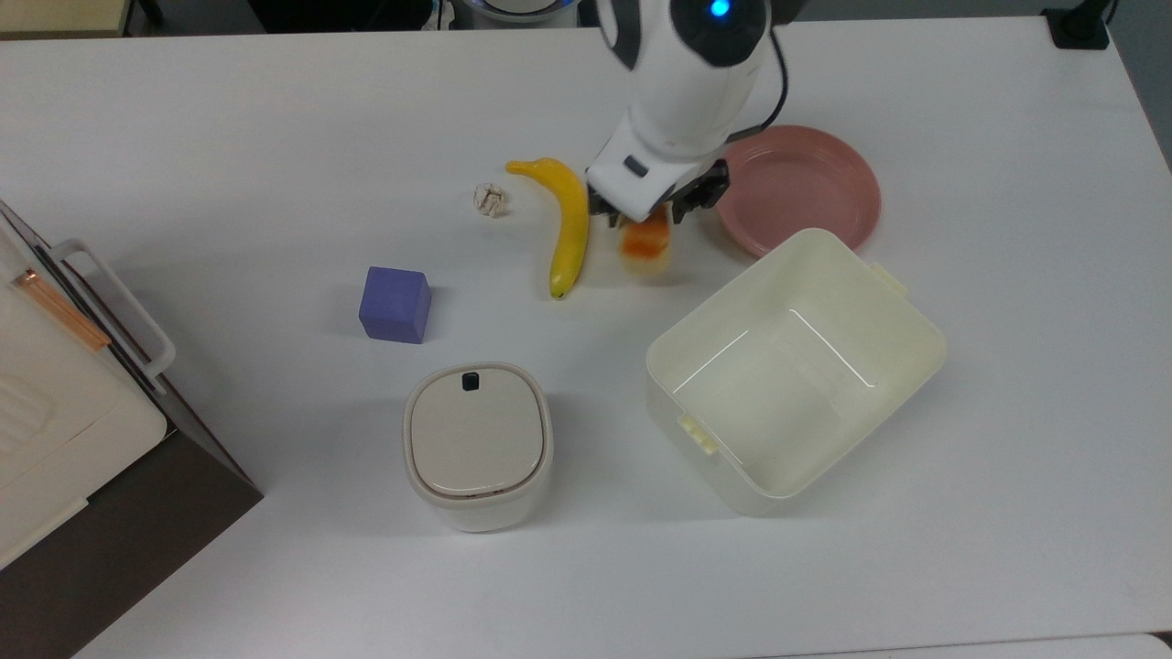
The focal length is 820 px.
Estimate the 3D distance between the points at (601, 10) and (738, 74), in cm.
14.1
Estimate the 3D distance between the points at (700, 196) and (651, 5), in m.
0.293
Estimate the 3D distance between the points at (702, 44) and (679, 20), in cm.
2.2
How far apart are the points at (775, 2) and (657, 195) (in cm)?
17.3
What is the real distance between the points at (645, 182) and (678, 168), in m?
0.029
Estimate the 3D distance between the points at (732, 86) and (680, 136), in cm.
7.3
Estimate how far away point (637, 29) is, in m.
0.604
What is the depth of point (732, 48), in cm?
55.3
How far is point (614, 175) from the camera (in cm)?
67.9
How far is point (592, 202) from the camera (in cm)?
81.4
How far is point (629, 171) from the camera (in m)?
0.678
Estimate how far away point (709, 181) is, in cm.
80.9
